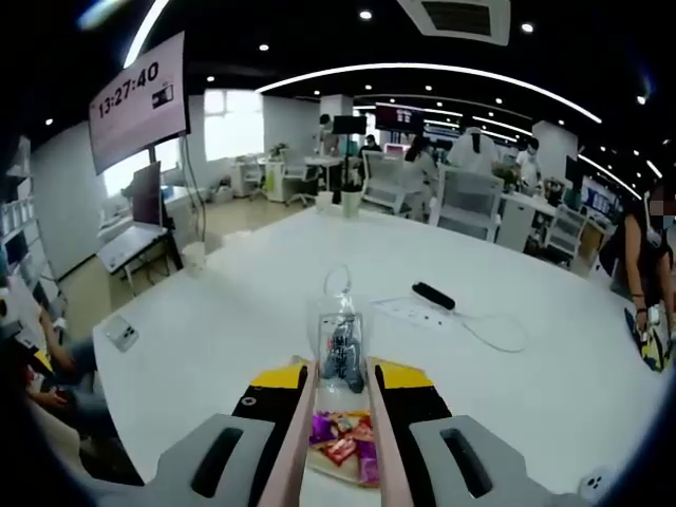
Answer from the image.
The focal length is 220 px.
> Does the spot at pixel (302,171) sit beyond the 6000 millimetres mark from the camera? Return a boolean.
false
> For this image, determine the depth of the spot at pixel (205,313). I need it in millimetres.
438 millimetres
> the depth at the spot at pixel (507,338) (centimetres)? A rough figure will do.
37 centimetres
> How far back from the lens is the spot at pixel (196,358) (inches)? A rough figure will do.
13 inches
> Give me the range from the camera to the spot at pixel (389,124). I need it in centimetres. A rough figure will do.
228 centimetres
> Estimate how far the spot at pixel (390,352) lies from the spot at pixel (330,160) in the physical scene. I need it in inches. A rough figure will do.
152 inches
